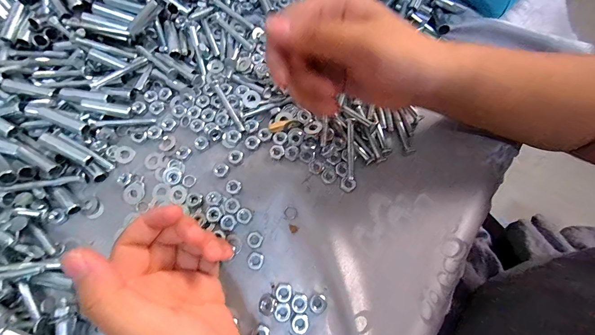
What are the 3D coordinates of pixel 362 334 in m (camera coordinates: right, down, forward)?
(0.050, 0.127, 0.220)

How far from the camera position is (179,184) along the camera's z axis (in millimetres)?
255

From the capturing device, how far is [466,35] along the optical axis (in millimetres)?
305

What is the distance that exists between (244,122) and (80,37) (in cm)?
17.0

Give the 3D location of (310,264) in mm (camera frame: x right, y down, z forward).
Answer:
(11, 79, 237)

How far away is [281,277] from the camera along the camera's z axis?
233 millimetres

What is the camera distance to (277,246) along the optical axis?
24.1 centimetres

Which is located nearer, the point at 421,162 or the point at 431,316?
the point at 431,316

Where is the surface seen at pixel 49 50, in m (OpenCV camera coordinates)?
(-0.240, -0.113, 0.280)

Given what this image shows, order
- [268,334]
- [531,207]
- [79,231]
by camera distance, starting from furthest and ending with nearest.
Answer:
[531,207]
[79,231]
[268,334]

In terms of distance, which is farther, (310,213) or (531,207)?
(531,207)

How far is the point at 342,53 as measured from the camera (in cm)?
15.9

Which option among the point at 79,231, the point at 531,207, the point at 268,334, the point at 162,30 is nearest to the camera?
the point at 268,334

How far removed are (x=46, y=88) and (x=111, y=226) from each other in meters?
0.146

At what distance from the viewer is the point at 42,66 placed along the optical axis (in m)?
0.281

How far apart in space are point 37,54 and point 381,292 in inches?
15.11

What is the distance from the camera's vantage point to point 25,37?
27.4 cm

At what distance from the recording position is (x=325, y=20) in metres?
0.161

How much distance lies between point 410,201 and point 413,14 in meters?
0.196

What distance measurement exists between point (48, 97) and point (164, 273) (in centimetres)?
21.3

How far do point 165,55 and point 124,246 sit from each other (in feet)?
0.646

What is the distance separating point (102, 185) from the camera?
0.258 metres

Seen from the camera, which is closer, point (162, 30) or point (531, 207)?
point (162, 30)
